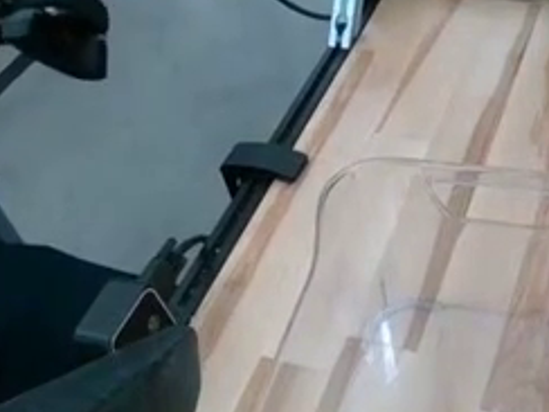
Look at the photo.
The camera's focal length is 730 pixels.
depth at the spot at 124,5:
96.9 inches.
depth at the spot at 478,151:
20.2 inches.
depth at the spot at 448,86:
22.4 inches.
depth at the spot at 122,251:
66.4 inches.
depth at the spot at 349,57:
24.5 inches.
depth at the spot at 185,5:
93.9 inches.
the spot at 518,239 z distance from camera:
17.7 inches.
